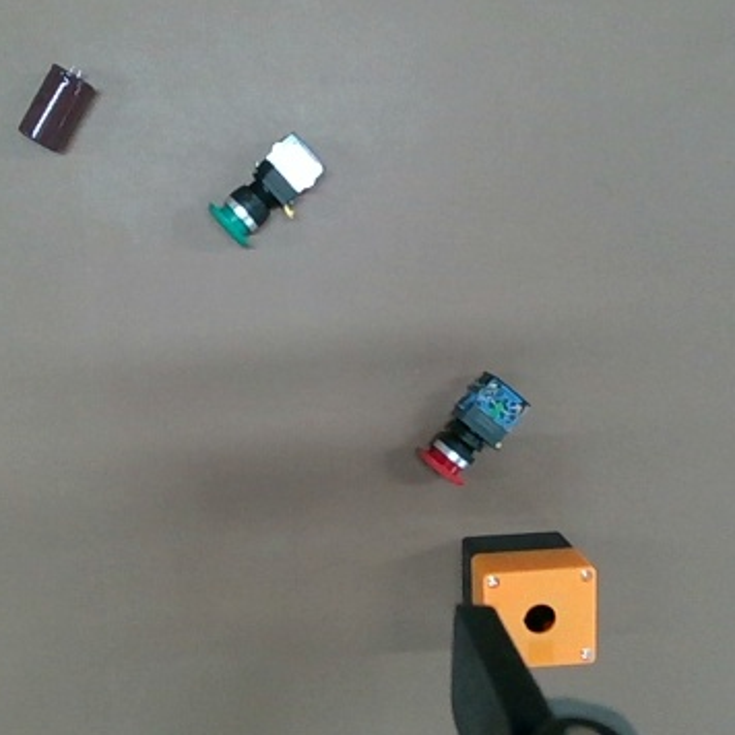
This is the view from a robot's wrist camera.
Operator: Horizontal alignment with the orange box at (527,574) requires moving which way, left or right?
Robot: Right
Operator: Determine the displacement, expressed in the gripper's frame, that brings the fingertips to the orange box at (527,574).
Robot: Right: 18.3 centimetres, down: 14.9 centimetres, forward: 35.9 centimetres
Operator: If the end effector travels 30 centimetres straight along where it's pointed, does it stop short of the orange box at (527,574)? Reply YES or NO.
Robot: YES
